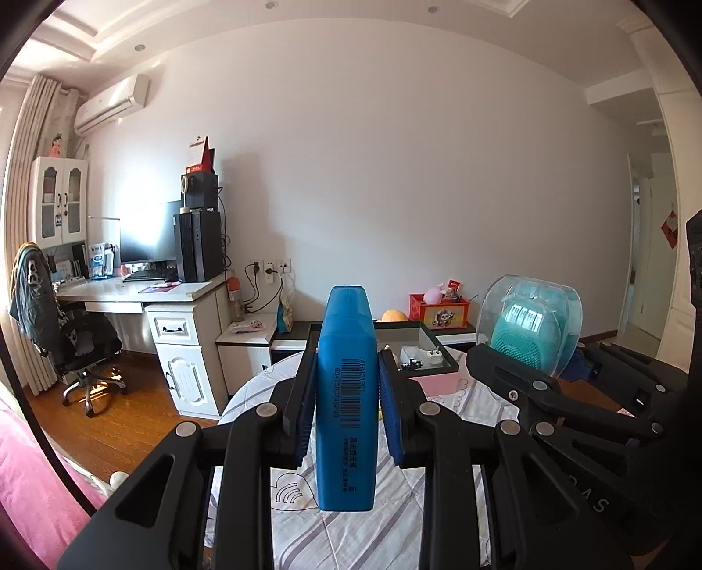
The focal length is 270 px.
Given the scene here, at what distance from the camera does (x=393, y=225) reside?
1.57 meters

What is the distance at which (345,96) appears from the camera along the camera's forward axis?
1.39m

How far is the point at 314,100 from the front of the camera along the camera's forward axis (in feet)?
4.54

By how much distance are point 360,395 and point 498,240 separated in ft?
6.20

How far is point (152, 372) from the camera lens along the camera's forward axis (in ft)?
5.15

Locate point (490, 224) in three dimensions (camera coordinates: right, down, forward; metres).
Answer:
(0.983, -0.430, 1.602)

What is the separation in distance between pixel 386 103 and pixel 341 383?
1.80 metres

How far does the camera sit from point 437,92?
1394 millimetres

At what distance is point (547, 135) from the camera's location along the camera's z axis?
57.55 inches

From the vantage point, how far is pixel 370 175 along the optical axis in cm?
150.7

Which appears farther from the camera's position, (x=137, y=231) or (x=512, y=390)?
(x=137, y=231)

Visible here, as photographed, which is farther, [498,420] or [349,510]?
[498,420]

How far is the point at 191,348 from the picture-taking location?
1112mm

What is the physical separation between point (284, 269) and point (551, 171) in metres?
2.18

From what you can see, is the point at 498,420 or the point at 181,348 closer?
the point at 498,420

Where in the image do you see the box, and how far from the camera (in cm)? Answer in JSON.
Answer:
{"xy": [433, 380], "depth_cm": 43.6}

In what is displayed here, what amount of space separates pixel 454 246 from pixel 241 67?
1905 millimetres

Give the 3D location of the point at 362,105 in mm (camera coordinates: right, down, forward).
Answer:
(108, -1143, 1407)
